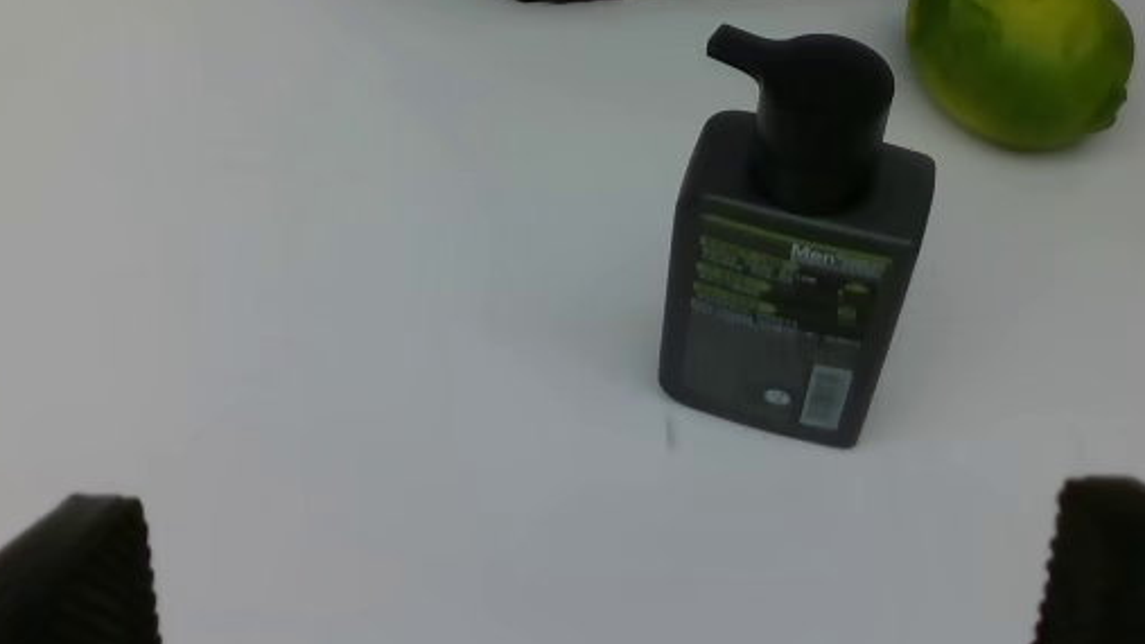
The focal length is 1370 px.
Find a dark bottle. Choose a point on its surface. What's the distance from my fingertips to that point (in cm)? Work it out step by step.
Where the fingertips would meet: at (599, 529), depth ≈ 12.4 cm
Dark bottle: at (802, 215), depth ≈ 34.7 cm
Forward = object depth - fingertip depth = 34.7 - 12.4 = 22.3 cm
Right of the fingertips ≈ 5.8 cm
Down from the fingertips ≈ -2.5 cm
Total distance = √(forward² + right² + down²) = √(22.3² + 5.8² + (-2.5)²) = 23.2 cm
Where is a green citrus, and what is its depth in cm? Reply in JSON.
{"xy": [1024, 46], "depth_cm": 46.0}
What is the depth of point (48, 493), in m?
0.401
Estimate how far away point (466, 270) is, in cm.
45.5
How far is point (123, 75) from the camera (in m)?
0.510
